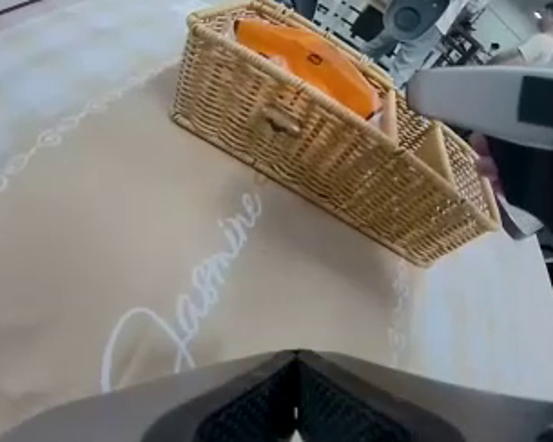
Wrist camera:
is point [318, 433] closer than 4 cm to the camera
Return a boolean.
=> false
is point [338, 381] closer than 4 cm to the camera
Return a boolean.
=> false
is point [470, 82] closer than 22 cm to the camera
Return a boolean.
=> true
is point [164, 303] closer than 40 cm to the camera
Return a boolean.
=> true
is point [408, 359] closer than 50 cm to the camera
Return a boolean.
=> true
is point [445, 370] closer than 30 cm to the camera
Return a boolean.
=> true
